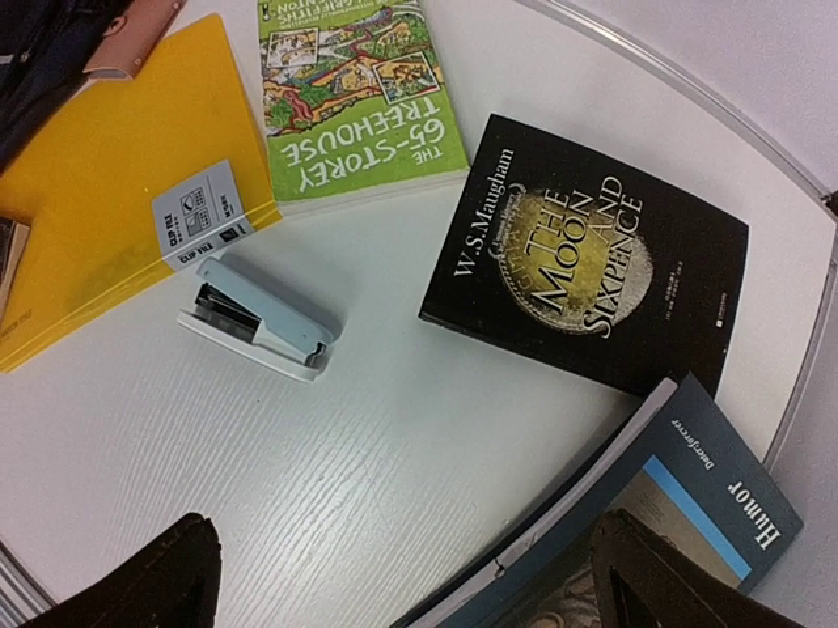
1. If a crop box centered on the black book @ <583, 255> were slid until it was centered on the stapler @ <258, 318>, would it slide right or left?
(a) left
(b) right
a
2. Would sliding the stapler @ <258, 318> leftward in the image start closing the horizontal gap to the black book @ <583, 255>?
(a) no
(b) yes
a
